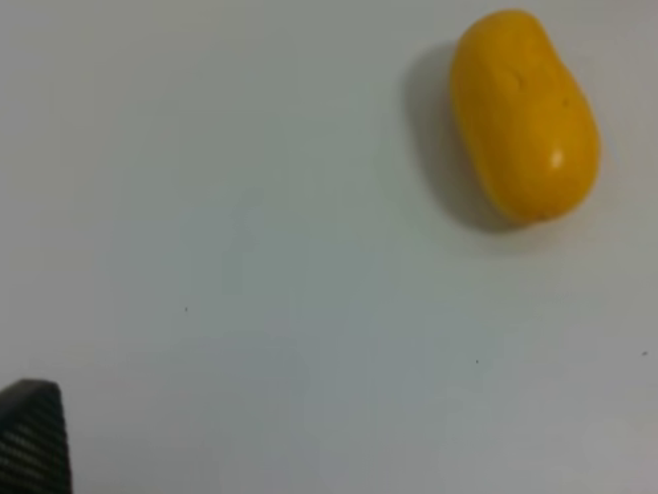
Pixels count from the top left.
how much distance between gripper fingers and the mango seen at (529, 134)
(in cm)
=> 25.6cm
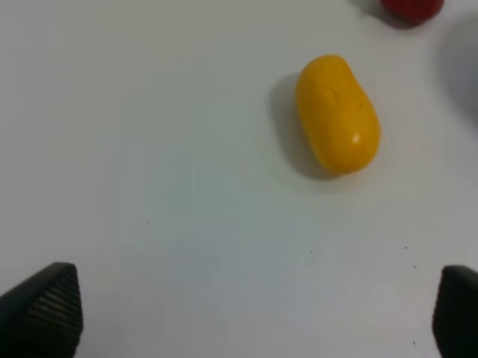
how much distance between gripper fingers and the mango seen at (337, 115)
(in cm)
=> 25.9cm
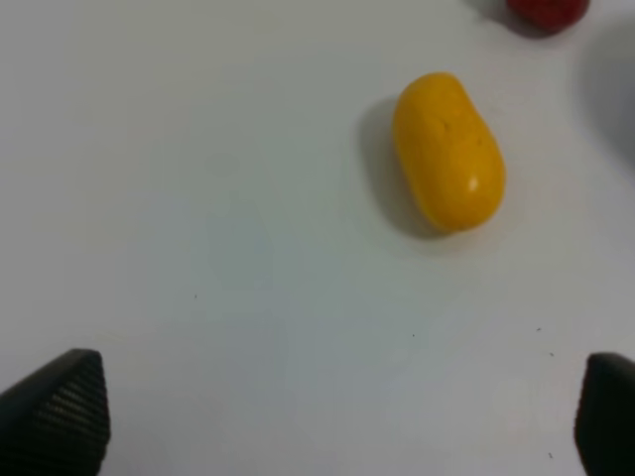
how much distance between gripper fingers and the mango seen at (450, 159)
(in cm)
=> 25.8cm
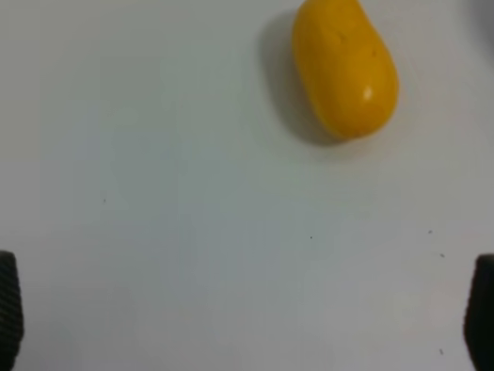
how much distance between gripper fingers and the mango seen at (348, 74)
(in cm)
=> 25.6cm
